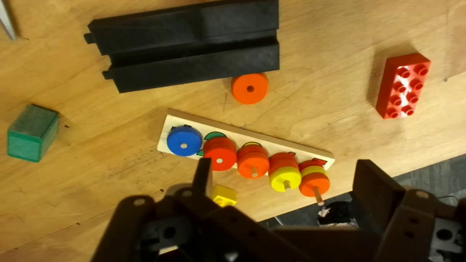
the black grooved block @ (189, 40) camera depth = 22 cm
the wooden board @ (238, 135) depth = 30 cm
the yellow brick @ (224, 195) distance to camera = 36 cm
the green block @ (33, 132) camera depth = 24 cm
